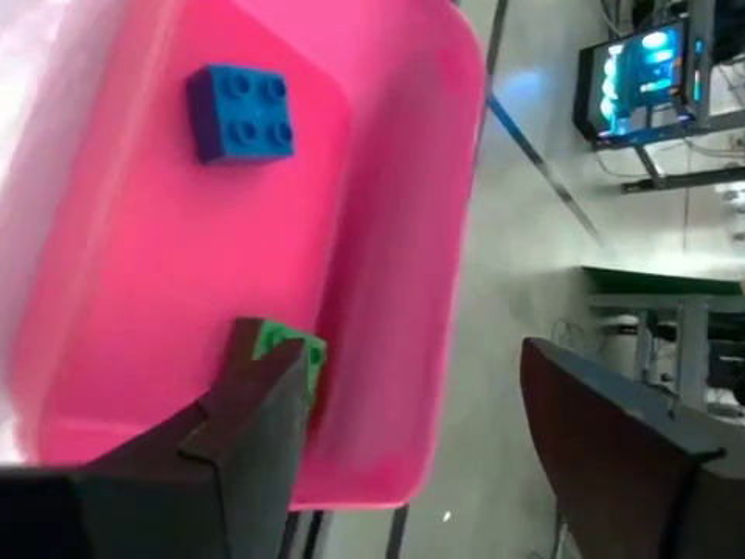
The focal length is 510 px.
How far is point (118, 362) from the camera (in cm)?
16.8
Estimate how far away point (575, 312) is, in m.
2.629
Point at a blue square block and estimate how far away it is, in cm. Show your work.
Location: (239, 114)
Edge pixels: (190, 116), (289, 109)
Size in the image = sqrt((289 - 190)**2 + (116 - 109)**2) = 99 px
Real size ~ 3.7 cm
Depth = focal length * real size / size in the image = 510 * 3.7 / 99 = 19.1 cm
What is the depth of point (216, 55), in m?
0.197
